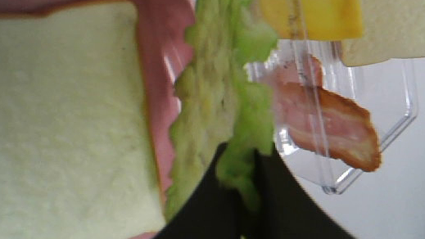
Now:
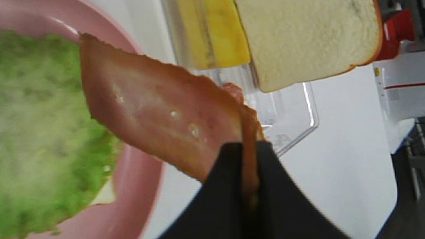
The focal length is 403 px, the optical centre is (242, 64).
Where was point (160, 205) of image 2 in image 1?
hidden
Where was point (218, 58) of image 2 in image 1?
[308, 26]
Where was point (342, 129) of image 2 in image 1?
[422, 109]
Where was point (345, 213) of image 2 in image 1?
[417, 208]
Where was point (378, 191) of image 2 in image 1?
out of view
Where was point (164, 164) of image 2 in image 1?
hidden
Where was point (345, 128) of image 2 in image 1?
out of view
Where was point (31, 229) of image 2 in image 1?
out of view
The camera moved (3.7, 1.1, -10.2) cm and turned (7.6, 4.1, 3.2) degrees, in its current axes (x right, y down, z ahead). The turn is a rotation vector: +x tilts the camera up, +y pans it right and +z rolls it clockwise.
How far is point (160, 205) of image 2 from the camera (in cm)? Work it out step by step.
Match in image 1: hidden, so can't triangulate
Depth ~ 32.9 cm
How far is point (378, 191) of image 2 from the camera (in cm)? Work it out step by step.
Match in image 1: out of view, so can't triangulate
Depth ~ 65.0 cm
